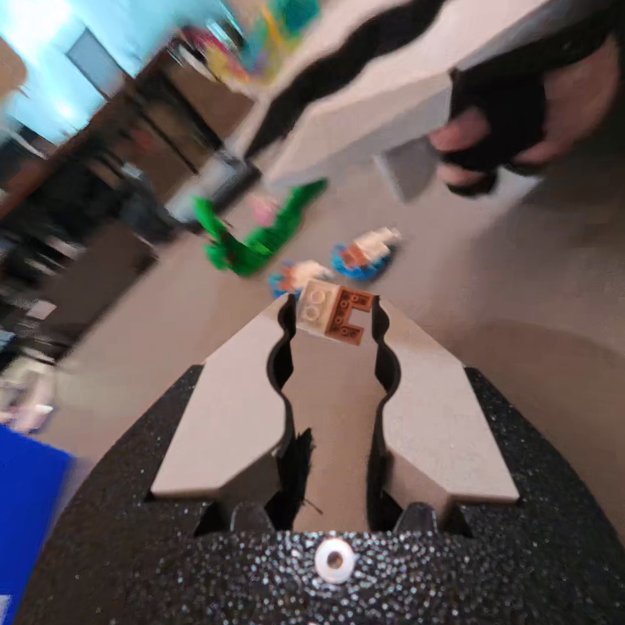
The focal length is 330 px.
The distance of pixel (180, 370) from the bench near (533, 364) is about 28.1cm.
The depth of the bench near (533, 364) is 14.4cm.
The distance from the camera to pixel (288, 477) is 18.1cm.
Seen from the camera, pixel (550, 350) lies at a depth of 14.4cm.
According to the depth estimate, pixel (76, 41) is 196.2cm from the camera.
